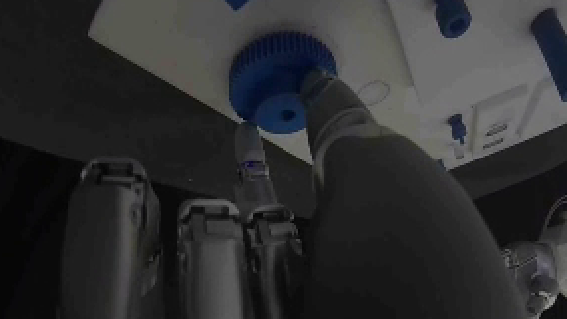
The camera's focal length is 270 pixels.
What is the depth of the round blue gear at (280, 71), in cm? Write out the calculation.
Actual size: about 4.7 cm
Edges: (252, 121), (302, 35)
Apparent size = sqrt((302 - 252)^2 + (121 - 35)^2) = 99 px
Distance = focal length * actual size / apparent size = 270 * 4.7 / 99 = 12.8 cm
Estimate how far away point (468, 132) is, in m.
0.253
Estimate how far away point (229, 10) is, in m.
0.102
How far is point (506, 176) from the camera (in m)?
0.497
